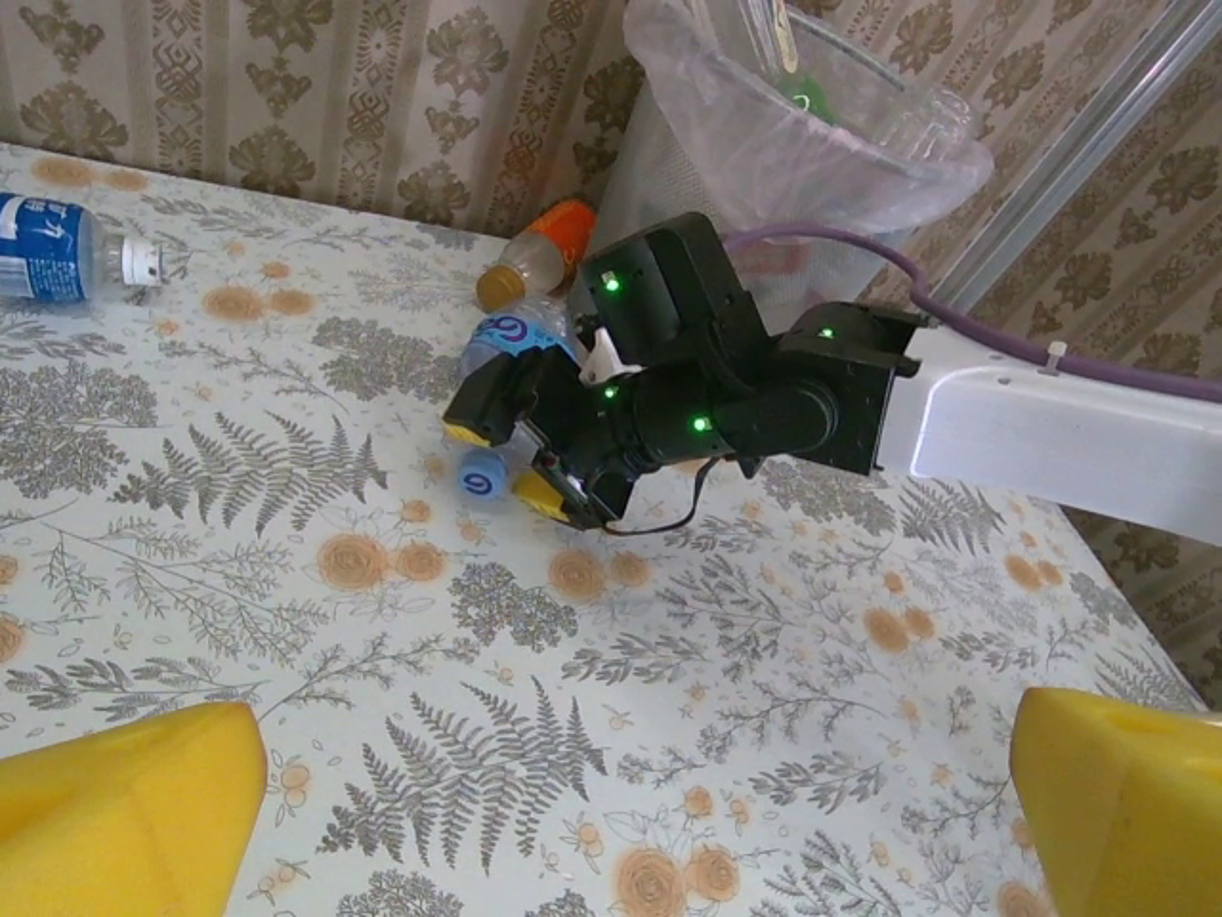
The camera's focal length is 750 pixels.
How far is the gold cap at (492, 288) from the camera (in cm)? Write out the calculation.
Physical span ≈ 4.0 cm
Edge pixels: (478, 296), (519, 275)
Span in the image = sqrt((519 - 478)^2 + (296 - 275)^2) = 46 px
Depth = focal length * physical span / span in the image = 750 * 4.0 / 46 = 65.2 cm
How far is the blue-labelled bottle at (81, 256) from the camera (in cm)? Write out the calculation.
Physical span ≈ 5.7 cm
Edge pixels: (81, 207), (81, 298)
Span in the image = 298 - 207 = 91 px
Depth = focal length * physical span / span in the image = 750 * 5.7 / 91 = 47.0 cm
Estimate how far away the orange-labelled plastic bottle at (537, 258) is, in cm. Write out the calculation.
Physical span ≈ 5.9 cm
Edge pixels: (515, 236), (562, 284)
Span in the image = sqrt((562 - 515)^2 + (284 - 236)^2) = 67 px
Depth = focal length * physical span / span in the image = 750 * 5.9 / 67 = 66.0 cm
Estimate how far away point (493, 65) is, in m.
0.633
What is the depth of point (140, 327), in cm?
50.6
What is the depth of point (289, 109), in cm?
61.4
